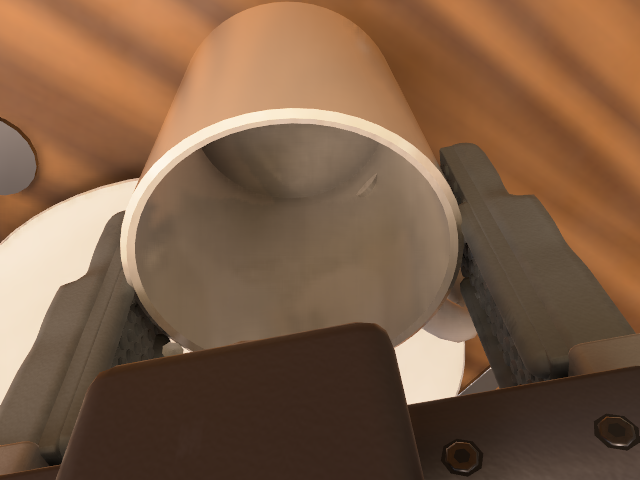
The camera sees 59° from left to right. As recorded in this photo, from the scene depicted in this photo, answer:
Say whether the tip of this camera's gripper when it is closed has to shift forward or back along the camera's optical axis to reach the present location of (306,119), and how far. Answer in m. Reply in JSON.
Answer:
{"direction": "back", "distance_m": 0.054}

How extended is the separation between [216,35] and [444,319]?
10.3 centimetres

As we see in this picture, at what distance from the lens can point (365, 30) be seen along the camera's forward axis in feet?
0.77

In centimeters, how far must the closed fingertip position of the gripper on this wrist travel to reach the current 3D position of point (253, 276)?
2.6

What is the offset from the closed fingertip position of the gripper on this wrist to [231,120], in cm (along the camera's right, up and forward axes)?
(-1.1, 1.6, -5.4)

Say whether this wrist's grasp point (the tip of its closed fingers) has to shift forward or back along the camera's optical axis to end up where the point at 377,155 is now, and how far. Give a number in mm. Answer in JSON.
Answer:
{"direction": "forward", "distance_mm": 38}

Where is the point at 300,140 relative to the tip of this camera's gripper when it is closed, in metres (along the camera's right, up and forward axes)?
(-0.001, 0.029, 0.037)

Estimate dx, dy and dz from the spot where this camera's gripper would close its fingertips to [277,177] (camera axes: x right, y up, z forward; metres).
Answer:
(-0.010, 0.017, 0.046)

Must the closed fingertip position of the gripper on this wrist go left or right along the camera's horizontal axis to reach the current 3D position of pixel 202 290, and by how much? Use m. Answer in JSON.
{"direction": "left", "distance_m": 0.027}

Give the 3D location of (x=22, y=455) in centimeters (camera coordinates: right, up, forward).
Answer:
(-4.7, -3.4, 8.9)

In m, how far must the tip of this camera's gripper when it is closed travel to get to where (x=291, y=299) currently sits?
0.03

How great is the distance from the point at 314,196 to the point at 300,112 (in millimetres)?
105

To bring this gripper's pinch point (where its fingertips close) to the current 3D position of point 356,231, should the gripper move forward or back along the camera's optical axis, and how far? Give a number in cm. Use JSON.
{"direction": "forward", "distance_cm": 2.5}

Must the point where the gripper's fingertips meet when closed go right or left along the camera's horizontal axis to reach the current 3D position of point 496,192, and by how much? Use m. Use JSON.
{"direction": "right", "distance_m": 0.045}

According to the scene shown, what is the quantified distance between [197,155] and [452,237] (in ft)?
0.33

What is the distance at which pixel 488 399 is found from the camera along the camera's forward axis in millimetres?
71

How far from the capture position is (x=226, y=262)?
17.0cm

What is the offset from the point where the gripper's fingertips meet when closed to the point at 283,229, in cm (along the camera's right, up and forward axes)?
(-0.7, -0.2, 3.6)

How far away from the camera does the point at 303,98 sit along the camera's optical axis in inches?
4.25

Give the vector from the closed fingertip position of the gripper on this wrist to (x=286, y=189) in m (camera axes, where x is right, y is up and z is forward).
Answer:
(-0.007, 0.013, 0.049)
